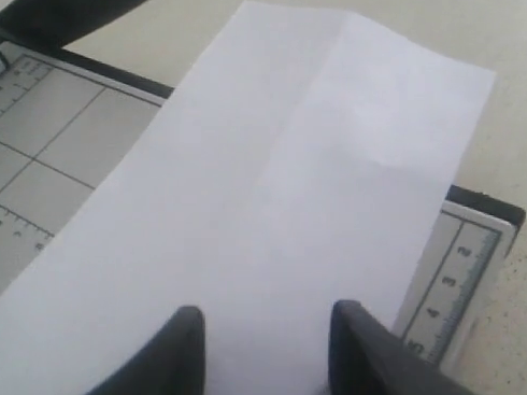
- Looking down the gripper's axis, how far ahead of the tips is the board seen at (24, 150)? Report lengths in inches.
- Approx. 3.5 in.
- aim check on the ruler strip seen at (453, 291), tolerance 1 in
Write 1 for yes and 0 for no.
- 0
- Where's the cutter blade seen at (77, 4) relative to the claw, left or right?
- Left.
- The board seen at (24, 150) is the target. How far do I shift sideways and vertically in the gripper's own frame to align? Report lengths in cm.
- Left: 9.0 cm, then up: 2.8 cm.
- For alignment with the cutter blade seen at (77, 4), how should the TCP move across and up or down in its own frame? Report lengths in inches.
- Left: 2.7 in, then up: 3.0 in.
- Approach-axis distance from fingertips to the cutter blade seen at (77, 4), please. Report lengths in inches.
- Approx. 3.9 in.
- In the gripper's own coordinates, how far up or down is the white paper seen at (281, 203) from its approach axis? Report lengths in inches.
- Up: 0.9 in.
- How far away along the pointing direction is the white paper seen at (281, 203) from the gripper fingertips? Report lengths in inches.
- Approx. 1.8 in.
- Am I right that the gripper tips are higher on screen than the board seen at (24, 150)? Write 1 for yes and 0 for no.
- 0.
